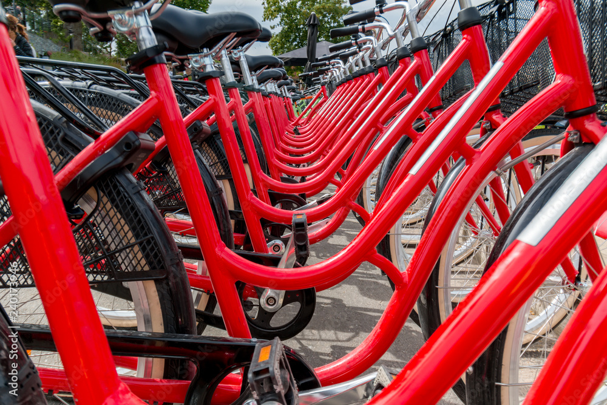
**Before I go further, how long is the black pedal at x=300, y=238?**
0.106 m.

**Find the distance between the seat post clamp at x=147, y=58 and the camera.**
0.777 m.

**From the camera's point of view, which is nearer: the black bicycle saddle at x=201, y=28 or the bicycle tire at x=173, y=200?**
The black bicycle saddle.

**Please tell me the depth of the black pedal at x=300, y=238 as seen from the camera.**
1.032 m.

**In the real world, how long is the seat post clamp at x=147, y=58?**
0.070 m.

